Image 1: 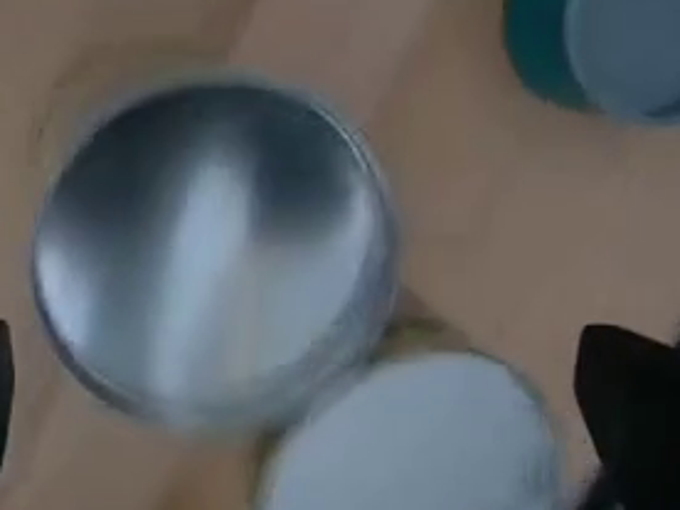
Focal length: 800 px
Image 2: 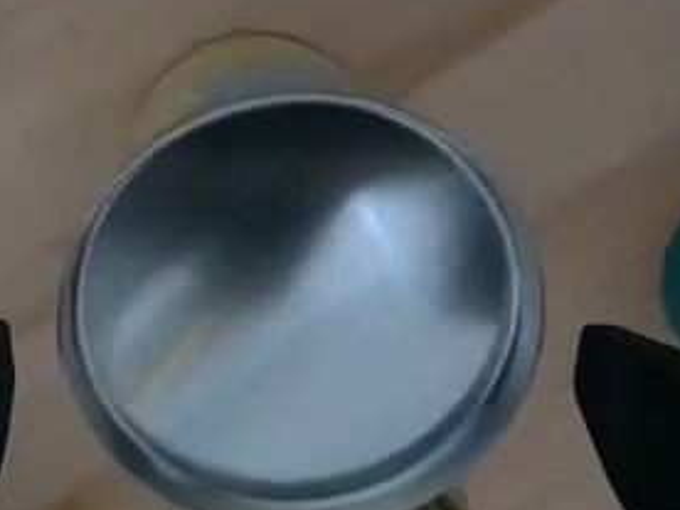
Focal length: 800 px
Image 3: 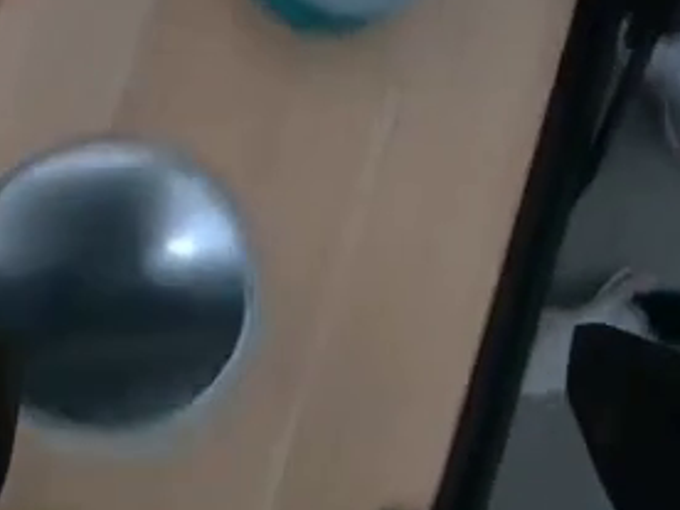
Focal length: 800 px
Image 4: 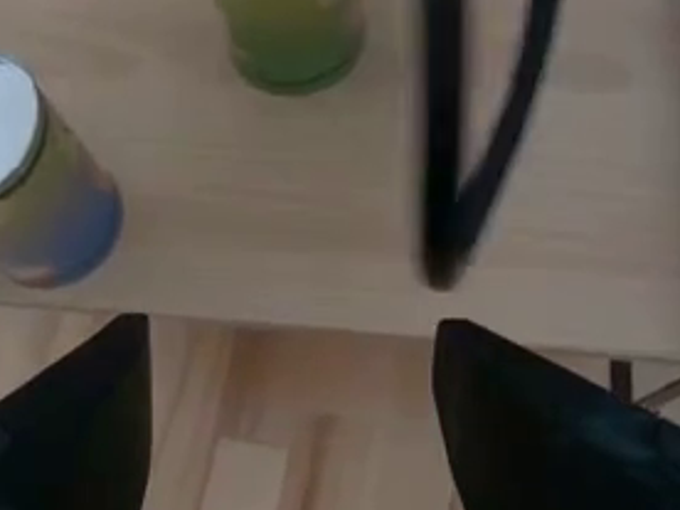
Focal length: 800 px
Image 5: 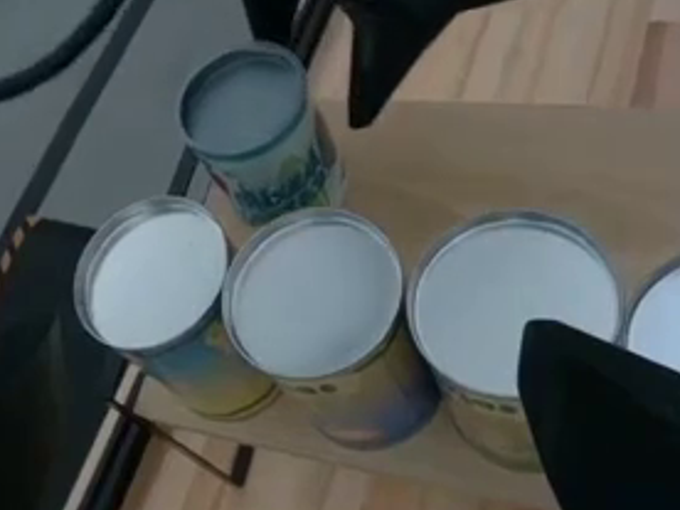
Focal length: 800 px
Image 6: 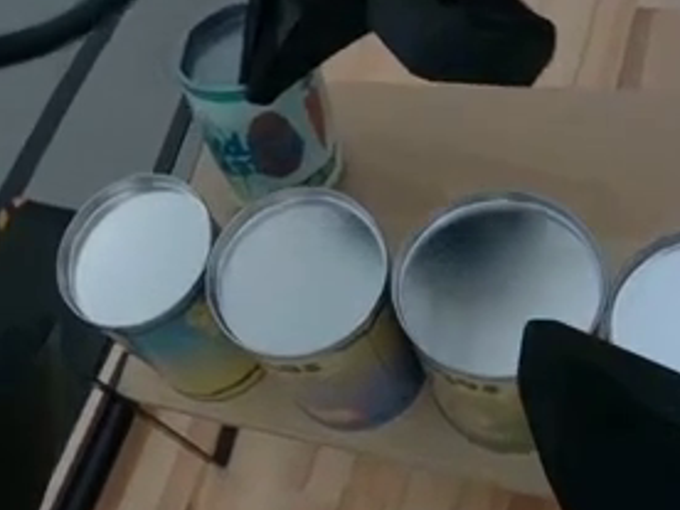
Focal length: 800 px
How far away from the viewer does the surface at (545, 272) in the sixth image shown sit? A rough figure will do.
From where the picture was taken, the surface at (545, 272) in the sixth image shown is about 268 mm away.
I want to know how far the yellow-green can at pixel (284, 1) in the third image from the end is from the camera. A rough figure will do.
The yellow-green can at pixel (284, 1) in the third image from the end lies at roughly 307 mm from the camera.
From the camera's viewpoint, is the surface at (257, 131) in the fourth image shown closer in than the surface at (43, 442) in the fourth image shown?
No
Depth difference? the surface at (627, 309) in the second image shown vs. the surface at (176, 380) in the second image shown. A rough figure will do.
From the camera, the surface at (627, 309) in the second image shown is more distant than the surface at (176, 380) in the second image shown by 114 mm.
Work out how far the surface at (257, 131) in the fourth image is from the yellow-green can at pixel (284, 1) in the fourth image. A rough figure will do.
The straight-line distance between the surface at (257, 131) in the fourth image and the yellow-green can at pixel (284, 1) in the fourth image is 77 mm.
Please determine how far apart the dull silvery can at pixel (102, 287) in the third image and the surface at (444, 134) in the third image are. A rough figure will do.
The distance from the dull silvery can at pixel (102, 287) in the third image to the surface at (444, 134) in the third image is 168 mm.
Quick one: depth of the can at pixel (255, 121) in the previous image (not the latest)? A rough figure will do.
The scene depth at the can at pixel (255, 121) in the previous image (not the latest) is 355 mm.
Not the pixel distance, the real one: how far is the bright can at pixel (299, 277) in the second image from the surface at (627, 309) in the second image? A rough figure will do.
Measured point to point, the bright can at pixel (299, 277) in the second image and the surface at (627, 309) in the second image are 145 mm apart.
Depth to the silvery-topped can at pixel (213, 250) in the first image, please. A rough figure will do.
The silvery-topped can at pixel (213, 250) in the first image appears at a camera distance of 145 mm.
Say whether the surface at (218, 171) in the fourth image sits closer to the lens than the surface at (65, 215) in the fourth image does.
No
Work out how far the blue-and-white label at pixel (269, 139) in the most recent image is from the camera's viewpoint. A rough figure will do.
From the lens, the blue-and-white label at pixel (269, 139) in the most recent image is about 363 mm away.
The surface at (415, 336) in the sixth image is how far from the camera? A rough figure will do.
Seen from the camera, the surface at (415, 336) in the sixth image lies at a depth of 268 mm.
